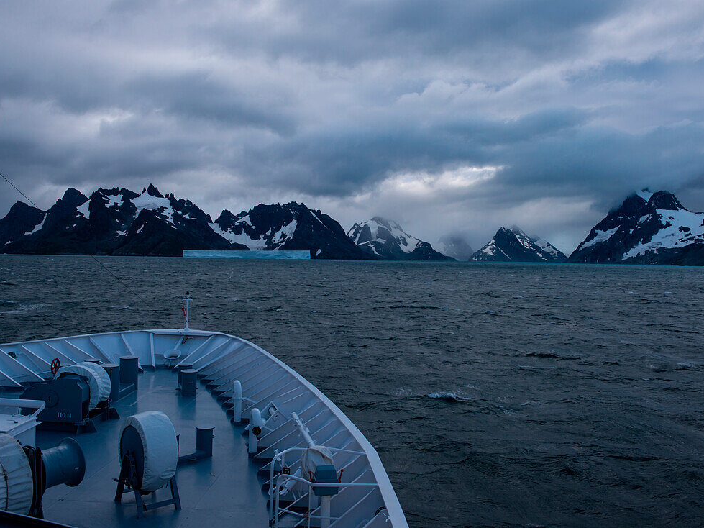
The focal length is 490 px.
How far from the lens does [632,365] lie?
103 feet

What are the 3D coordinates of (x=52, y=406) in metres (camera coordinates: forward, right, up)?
(12.13, -7.33, -3.48)

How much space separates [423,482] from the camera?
15692 mm

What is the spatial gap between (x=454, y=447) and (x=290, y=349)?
67.9ft

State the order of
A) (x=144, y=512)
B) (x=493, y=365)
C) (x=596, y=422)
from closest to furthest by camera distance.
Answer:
(x=144, y=512)
(x=596, y=422)
(x=493, y=365)

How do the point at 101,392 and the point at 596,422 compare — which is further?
the point at 596,422

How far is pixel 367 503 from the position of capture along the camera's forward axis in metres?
8.35

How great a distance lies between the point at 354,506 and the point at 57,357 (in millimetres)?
14634

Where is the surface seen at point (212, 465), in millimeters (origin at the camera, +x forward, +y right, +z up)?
(11146, -3144, -4562)

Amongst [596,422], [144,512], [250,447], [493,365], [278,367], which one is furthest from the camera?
[493,365]

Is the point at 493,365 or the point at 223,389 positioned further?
the point at 493,365

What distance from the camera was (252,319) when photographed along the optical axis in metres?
53.0

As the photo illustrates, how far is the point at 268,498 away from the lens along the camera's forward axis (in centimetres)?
974

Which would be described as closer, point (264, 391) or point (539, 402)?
point (264, 391)

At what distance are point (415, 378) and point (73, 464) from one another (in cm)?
2223

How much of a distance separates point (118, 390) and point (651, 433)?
65.1ft

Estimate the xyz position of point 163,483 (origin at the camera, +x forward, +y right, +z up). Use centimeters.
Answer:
(822, -313, -366)

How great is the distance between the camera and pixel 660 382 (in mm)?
27152

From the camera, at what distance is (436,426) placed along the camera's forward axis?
66.6 feet

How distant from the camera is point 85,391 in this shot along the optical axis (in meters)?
12.2

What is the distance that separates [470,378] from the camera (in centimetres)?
2850

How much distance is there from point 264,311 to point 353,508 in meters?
51.7

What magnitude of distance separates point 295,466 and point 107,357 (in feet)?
40.7
